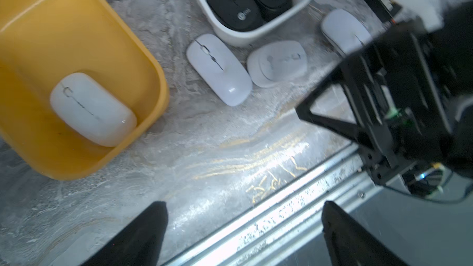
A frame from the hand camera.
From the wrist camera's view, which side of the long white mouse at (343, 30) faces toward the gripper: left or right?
Left
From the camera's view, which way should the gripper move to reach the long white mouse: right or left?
Right
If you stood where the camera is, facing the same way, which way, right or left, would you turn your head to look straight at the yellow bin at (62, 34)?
Left
